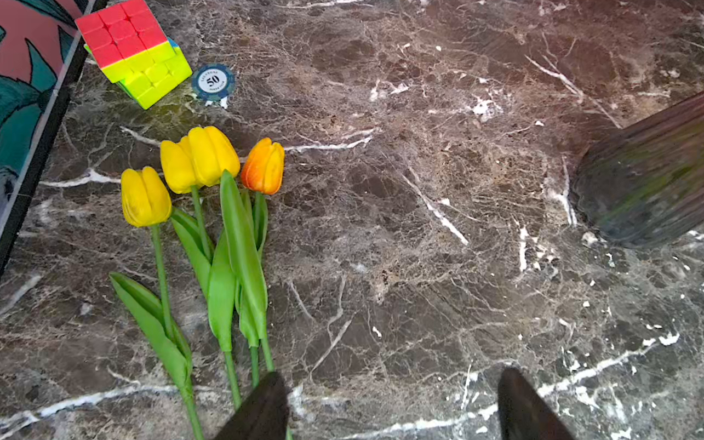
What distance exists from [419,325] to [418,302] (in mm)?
17

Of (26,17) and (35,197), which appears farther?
(26,17)

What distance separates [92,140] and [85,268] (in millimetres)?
108

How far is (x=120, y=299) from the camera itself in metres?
0.311

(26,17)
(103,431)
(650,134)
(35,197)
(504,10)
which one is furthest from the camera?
(504,10)

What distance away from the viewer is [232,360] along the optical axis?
0.988 feet

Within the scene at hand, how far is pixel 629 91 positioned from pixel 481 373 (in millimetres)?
350

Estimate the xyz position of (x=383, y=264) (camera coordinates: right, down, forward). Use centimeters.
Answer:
(2.9, 3.5, 32.5)

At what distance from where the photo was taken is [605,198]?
11.90 inches

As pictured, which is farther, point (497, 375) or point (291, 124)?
point (291, 124)

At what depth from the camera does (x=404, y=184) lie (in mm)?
346

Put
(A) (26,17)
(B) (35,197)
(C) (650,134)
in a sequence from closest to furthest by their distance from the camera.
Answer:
1. (C) (650,134)
2. (B) (35,197)
3. (A) (26,17)

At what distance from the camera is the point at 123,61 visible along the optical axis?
1.015 feet

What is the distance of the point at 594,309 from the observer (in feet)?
1.048

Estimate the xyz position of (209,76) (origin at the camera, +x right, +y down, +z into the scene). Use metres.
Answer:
(-0.138, -0.133, 0.367)

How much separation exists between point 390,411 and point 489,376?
8.4 cm

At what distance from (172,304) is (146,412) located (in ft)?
0.224

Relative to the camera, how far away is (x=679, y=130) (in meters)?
0.237

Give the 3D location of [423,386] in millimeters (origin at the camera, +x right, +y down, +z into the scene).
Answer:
(58, 121, 299)

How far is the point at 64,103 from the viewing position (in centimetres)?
36.4

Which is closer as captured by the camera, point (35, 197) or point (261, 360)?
point (261, 360)

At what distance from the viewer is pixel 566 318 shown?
1.040ft

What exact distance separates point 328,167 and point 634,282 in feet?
1.000
